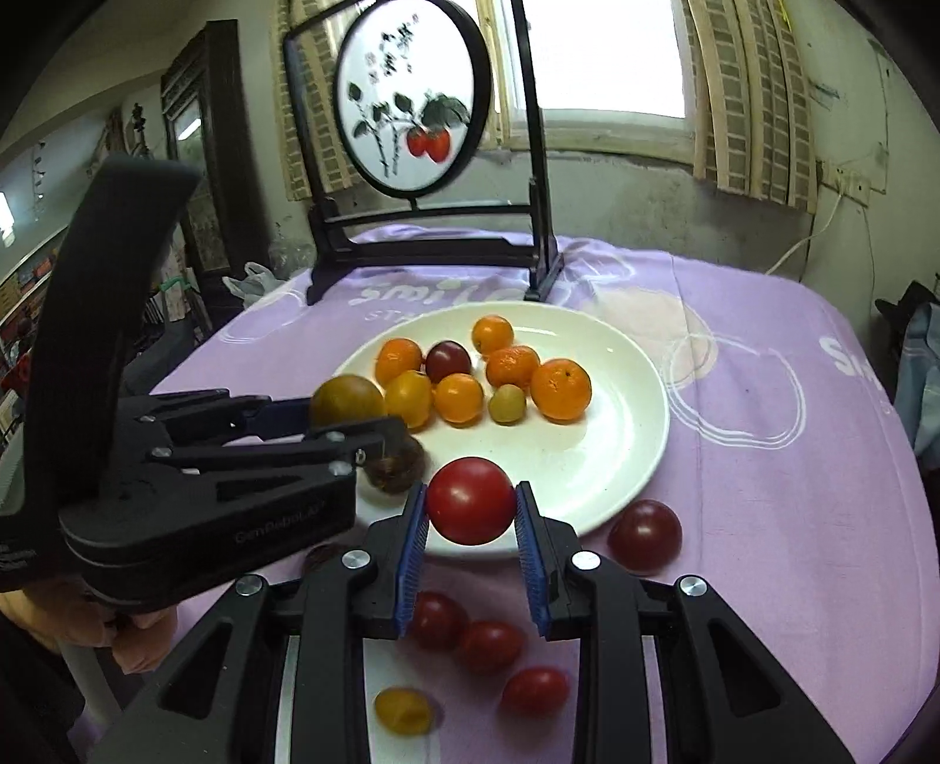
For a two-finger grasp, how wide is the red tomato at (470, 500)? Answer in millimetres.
28mm
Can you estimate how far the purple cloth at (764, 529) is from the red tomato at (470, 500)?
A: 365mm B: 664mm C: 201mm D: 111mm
C: 201mm
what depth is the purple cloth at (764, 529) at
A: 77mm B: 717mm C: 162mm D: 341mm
C: 162mm
